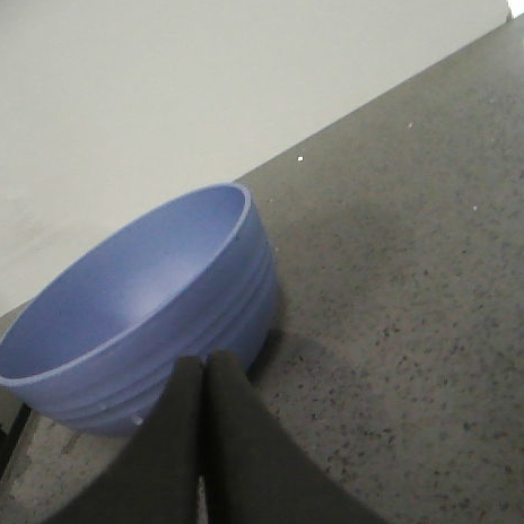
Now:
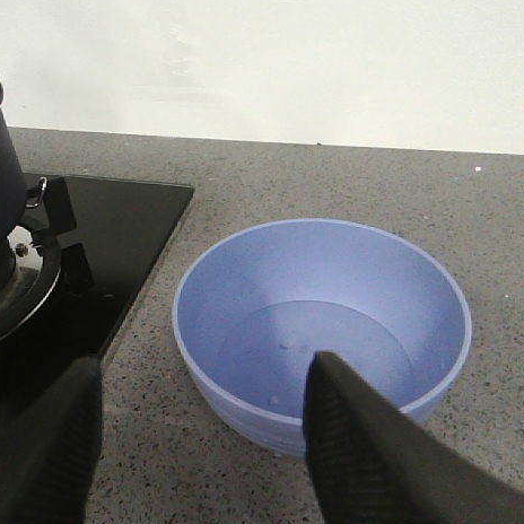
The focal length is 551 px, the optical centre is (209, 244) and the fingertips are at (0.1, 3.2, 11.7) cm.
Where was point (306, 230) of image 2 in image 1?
[119, 246]
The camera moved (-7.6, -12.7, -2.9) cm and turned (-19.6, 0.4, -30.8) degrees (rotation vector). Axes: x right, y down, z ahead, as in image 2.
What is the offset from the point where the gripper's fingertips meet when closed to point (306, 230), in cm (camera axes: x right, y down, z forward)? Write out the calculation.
Match in image 1: (119, 246)
Lens distortion: small
With the camera's turn undone = (119, 246) rotated by (19.6, -0.4, 30.8) degrees = (173, 7)
Parallax in y = 7 - 230 = -223 px
Pixels from centre = 7 - 244 = -237 px
Depth = (focal length * move down - pixels from centre * move ahead) / parallax = (551 * (-12.7) - (-237) * (-2.9)) / (-223) = (-6997.7 - 687.3) / (-223) = -7685 / (-223) = 34.5 cm
Right of the camera = (x - centre x) * depth / focal length = (306 - 209) * 34.5 / 551 = 6.1 cm
Down from the camera = (y - centre y) * depth / focal length = (230 - 244) * 34.5 / 551 = -0.9 cm
From the fingertips = (right, down, depth) - fingertips = (6.1, -0.9, 34.5) - (0.1, 3.2, 11.7) = (6.0, -4.1, 22.8) cm
Between the fingers? no
